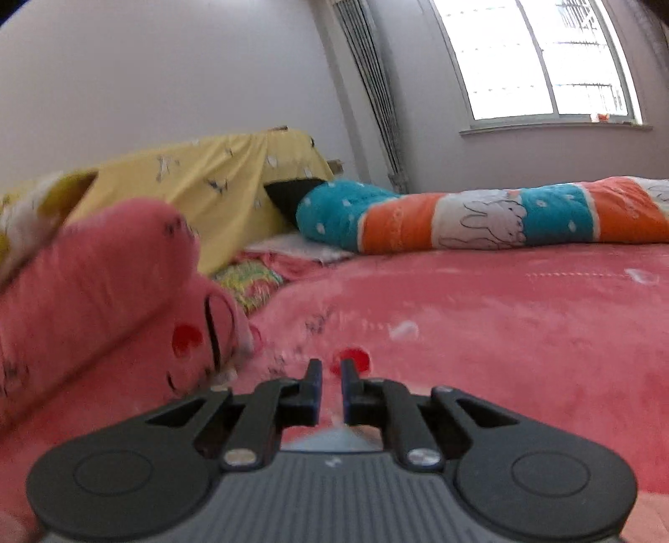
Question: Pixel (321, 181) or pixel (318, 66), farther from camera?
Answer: pixel (318, 66)

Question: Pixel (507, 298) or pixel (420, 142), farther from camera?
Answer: pixel (420, 142)

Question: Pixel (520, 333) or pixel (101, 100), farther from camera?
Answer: pixel (101, 100)

